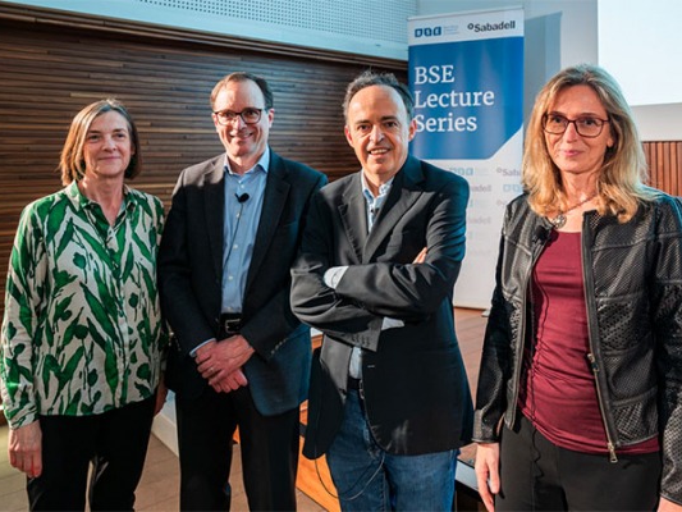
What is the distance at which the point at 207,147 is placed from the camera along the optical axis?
222 inches

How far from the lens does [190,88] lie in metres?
5.44

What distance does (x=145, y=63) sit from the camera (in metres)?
5.13

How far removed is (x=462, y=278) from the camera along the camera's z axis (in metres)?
6.67

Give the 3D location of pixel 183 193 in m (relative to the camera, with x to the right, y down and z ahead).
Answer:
(-0.58, -0.23, 2.19)

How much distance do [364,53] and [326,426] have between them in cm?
564

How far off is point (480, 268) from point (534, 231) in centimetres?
511

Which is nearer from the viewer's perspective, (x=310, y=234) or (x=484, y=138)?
(x=310, y=234)

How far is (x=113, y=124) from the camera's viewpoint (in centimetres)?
206

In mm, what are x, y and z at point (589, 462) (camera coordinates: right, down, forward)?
(596, 496, 1408)

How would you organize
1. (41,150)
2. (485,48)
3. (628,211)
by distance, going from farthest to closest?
1. (485,48)
2. (41,150)
3. (628,211)

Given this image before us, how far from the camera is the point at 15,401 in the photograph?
1.90 meters

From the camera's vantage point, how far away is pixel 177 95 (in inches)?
211

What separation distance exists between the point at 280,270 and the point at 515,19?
511 cm

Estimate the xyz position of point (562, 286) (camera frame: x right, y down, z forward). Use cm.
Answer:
(55, 7, 145)

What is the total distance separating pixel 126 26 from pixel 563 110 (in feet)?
14.3

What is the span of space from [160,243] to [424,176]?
1.00 meters

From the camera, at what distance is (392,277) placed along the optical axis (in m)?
1.64

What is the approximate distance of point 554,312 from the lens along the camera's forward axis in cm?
147

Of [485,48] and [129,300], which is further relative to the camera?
[485,48]

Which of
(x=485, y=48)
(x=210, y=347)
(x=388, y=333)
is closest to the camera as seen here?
(x=388, y=333)

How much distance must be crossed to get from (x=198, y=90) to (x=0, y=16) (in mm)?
1699

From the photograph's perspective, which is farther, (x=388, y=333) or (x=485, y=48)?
(x=485, y=48)
